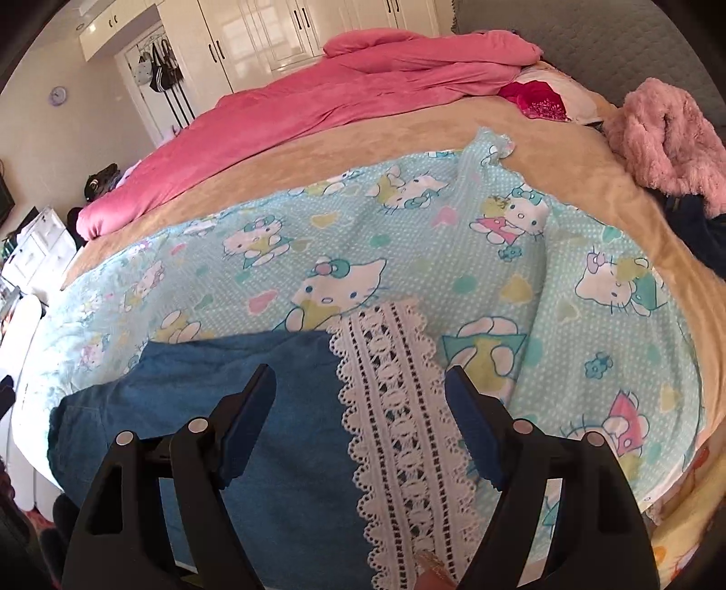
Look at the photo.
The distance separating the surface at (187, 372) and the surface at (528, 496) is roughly 0.265 meters.
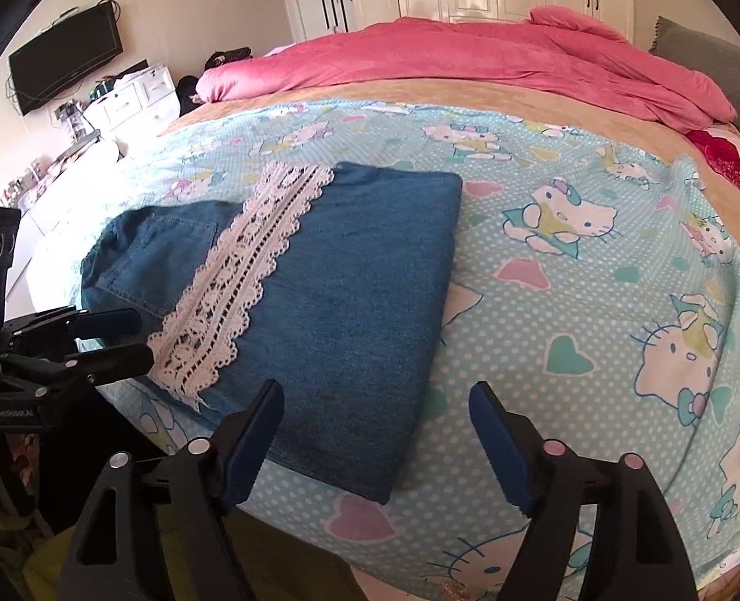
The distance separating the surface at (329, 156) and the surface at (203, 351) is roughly 0.261 meters.
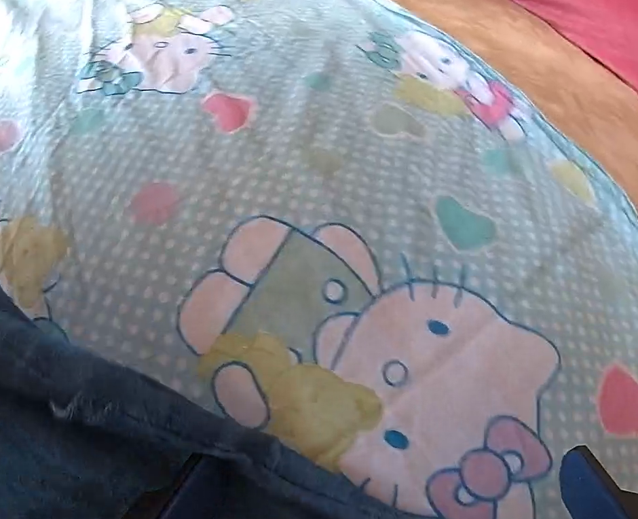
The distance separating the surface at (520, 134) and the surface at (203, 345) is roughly 0.184 meters.
